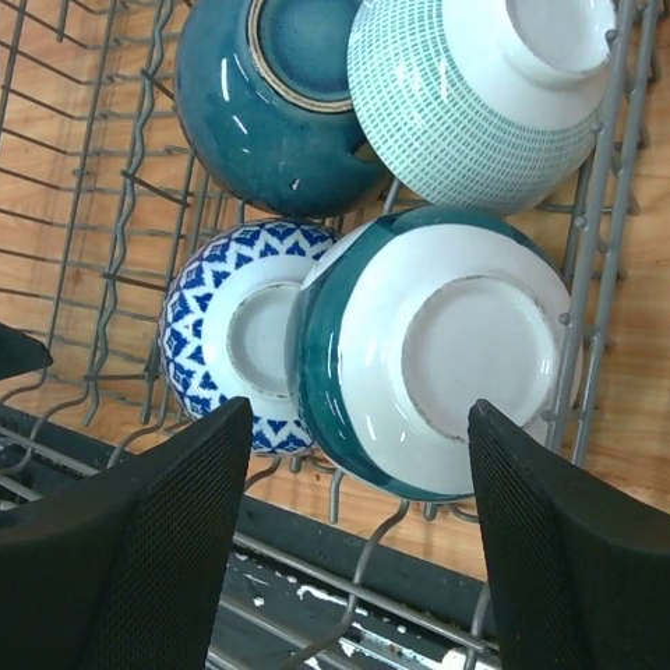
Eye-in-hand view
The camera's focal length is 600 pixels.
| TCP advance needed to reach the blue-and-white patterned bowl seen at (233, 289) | 9 cm |
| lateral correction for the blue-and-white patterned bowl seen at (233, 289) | Left |
